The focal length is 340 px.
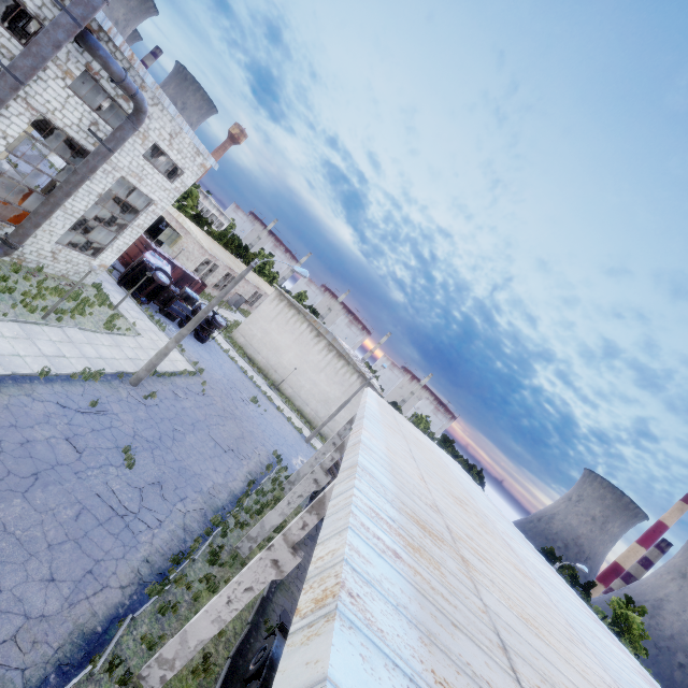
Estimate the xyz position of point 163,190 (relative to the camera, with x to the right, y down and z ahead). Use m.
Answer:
(-10.99, -9.35, 21.00)

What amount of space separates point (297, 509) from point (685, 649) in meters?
118

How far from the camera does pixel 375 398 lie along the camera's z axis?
57.0 feet

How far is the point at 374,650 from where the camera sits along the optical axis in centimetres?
168

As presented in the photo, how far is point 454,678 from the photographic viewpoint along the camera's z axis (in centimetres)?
195

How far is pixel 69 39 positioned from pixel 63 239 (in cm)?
1417

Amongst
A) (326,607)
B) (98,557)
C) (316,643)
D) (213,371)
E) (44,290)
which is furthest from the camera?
(213,371)

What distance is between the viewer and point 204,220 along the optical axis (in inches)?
2498

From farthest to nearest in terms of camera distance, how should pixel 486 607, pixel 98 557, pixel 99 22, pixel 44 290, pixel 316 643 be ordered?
pixel 44 290, pixel 99 22, pixel 98 557, pixel 486 607, pixel 316 643

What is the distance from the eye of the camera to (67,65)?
13281 millimetres

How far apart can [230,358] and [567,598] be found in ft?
102

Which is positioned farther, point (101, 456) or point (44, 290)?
point (44, 290)

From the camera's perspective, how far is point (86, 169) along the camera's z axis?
15.5 metres

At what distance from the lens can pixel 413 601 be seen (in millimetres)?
2371

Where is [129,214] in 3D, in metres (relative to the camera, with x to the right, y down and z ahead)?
(-13.51, -8.16, 21.67)

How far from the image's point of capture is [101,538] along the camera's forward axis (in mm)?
10219

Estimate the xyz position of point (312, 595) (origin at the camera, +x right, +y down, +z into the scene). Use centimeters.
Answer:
(-18, 146, 199)

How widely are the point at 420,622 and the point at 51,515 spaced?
11.8 metres

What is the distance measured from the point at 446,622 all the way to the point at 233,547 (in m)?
14.4

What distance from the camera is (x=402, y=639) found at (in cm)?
192

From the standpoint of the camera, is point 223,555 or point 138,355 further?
point 138,355

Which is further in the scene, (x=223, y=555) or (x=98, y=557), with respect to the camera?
(x=223, y=555)

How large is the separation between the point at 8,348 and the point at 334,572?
1666 cm
